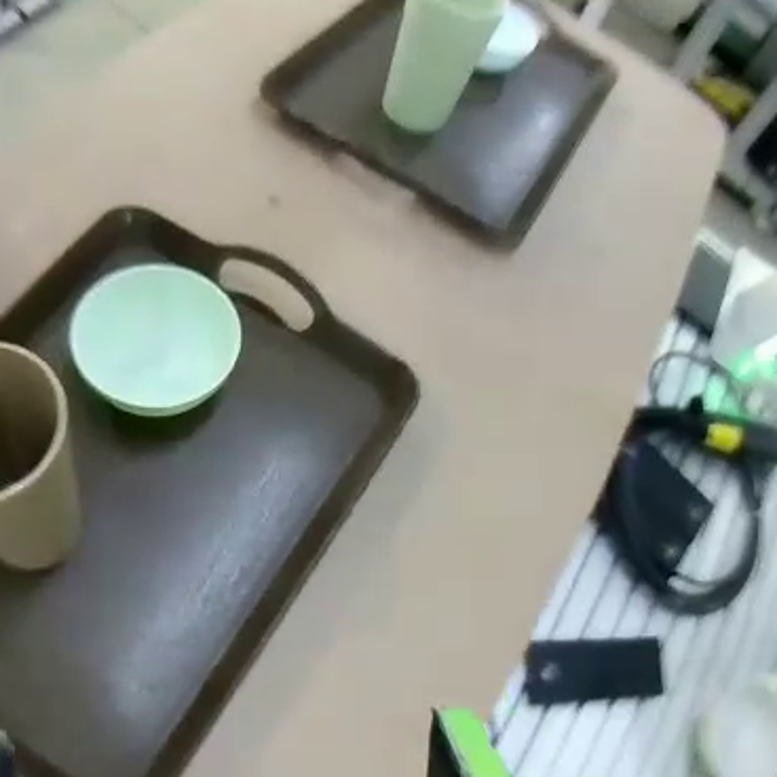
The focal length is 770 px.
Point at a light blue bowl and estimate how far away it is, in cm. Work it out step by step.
Position in the image: (155, 332)
Endpoints: (70, 340), (239, 340)
Apparent size = 239 - 70 = 169 px
True size ≈ 11.6 cm
Depth = focal length × true size / apparent size = 770 × 11.6 / 169 = 52.9 cm
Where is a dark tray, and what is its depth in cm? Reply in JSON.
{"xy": [106, 659], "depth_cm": 47.8}
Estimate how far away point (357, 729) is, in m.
0.491
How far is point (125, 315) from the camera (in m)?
0.523
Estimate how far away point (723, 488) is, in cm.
77.3
